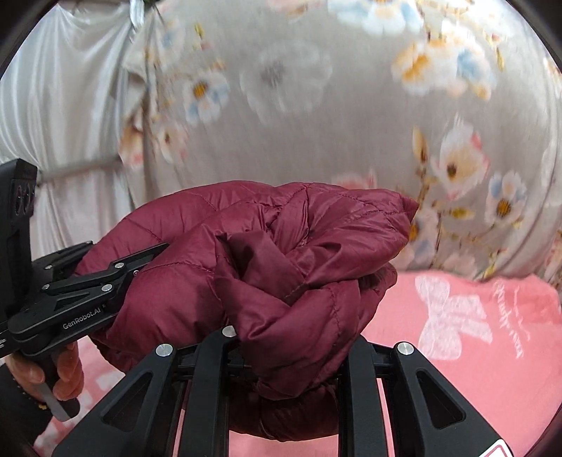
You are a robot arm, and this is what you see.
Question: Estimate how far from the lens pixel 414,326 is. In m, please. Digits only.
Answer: 0.382

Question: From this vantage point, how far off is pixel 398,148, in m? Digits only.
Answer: 0.368

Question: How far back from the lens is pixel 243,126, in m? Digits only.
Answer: 0.449

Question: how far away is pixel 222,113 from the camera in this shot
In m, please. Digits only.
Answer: 0.449

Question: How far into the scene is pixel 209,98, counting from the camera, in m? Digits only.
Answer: 0.436

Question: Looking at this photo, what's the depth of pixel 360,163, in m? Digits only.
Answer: 0.410

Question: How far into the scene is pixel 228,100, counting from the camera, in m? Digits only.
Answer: 0.426

